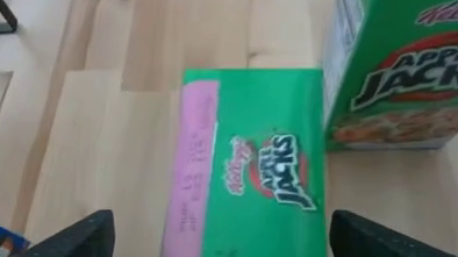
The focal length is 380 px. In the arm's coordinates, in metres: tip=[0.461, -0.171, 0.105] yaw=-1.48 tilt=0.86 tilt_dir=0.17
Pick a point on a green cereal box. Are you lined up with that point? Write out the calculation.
Green cereal box: at (445, 19)
Spot straight below the gripper: (224, 226)
Offset right in the picture ≈ 0.082 m
Offset up in the picture ≈ 0.072 m
Picture right, in the arm's axes = (cos(yaw), sin(yaw)) = (cos(-1.48), sin(-1.48)) = (0.091, -0.996)
Picture up, in the arm's axes = (-sin(yaw), cos(yaw)) = (0.996, 0.091)
Move = offset right * picture right + offset up * picture up = 0.082 * (0.091, -0.996) + 0.072 * (0.996, 0.091) = (0.079, -0.075) m
Goal = tip + move = (0.461, -0.171) + (0.079, -0.075) = (0.540, -0.246) m
Length of the move = sqrt(0.079^2 + (-0.075)^2) = 0.109 m
Lined up (within 0.02 m)? 0.109 >= 0.02, so no
